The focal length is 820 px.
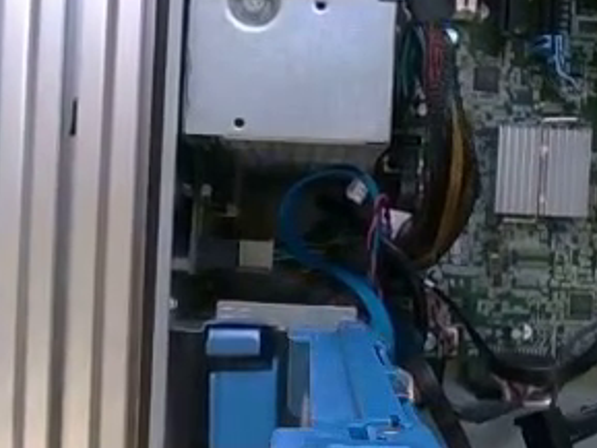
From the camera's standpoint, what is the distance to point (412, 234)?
33.2 cm

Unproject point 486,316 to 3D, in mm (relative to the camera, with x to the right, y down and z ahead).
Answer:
(90, 45, 390)

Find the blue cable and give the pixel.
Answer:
(288, 228)

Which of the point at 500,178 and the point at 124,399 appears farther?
the point at 124,399

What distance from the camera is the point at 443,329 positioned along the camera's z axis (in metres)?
0.39

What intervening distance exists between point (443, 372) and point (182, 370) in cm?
16.4

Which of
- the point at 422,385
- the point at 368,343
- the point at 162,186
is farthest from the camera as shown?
the point at 422,385

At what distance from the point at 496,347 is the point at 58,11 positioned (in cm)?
27.5

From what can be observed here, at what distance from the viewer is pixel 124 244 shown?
416 mm

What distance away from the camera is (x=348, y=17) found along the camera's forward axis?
24.9 cm

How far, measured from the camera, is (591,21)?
0.39 m

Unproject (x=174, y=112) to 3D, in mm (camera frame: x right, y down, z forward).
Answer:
(-37, -33, 244)

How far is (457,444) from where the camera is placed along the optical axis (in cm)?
28.8

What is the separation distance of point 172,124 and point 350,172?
0.09 meters

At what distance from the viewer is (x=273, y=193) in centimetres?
33.9

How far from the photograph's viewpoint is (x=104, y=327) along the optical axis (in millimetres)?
416

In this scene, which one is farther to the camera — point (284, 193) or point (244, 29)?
point (284, 193)

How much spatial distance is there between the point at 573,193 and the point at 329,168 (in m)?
0.14
